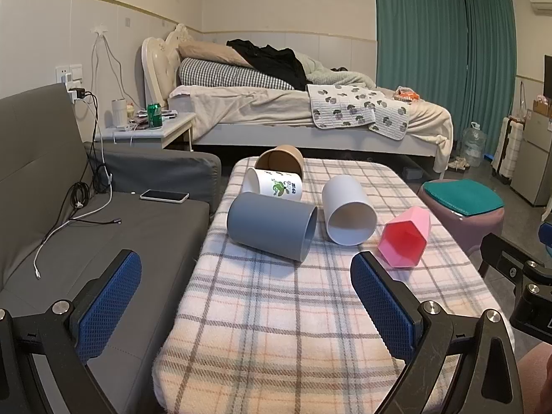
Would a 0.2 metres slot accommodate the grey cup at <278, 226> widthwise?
Yep
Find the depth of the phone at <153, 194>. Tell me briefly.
Roughly 0.876 metres from the viewpoint.
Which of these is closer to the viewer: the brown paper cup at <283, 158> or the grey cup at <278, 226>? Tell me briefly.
It looks like the grey cup is nearer.
